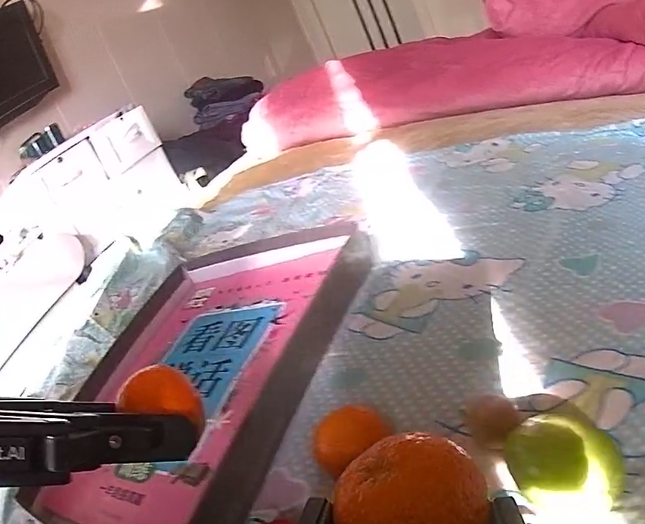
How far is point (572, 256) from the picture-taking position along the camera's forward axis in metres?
0.294

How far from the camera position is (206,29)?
2.489 metres

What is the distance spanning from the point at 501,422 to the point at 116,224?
5.231 ft

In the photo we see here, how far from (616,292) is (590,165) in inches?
8.44

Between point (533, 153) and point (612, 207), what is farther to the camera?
point (533, 153)

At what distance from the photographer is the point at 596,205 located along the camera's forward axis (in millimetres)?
339

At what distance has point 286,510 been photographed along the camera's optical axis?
8.55 inches

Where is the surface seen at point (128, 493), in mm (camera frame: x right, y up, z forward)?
(-141, -146, 273)

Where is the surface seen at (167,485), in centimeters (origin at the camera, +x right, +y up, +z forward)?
(-10.5, -13.4, 26.2)

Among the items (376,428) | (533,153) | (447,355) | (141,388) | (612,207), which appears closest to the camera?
(141,388)

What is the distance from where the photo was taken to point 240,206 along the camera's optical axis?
70.6 centimetres

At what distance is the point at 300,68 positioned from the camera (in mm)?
3292

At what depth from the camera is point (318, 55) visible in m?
3.453

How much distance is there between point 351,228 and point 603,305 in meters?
0.212

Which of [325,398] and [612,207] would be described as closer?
[325,398]

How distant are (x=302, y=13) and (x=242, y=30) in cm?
73.8

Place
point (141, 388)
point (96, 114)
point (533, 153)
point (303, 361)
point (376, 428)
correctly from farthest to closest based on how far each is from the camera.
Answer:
1. point (96, 114)
2. point (533, 153)
3. point (303, 361)
4. point (376, 428)
5. point (141, 388)

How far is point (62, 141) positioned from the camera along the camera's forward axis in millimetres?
1497

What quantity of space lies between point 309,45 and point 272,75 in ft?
2.032

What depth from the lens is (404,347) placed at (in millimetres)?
283

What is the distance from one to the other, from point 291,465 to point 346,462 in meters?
0.050

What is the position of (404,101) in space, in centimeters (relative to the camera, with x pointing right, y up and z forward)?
(13.3, 29.5, 79.7)

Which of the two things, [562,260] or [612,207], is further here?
[612,207]
